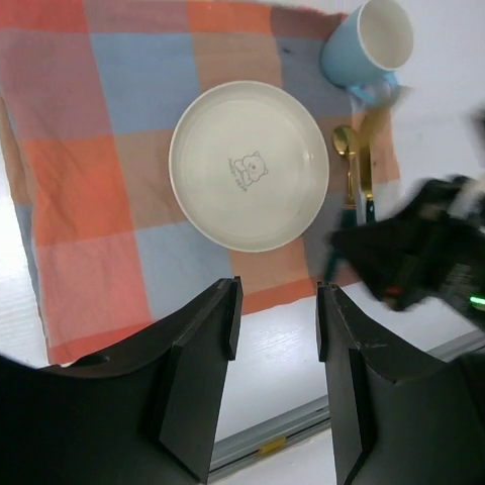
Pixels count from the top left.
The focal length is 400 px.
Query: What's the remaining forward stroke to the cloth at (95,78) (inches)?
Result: 12.2
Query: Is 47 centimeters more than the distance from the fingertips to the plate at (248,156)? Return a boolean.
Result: True
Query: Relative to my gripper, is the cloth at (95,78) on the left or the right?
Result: left
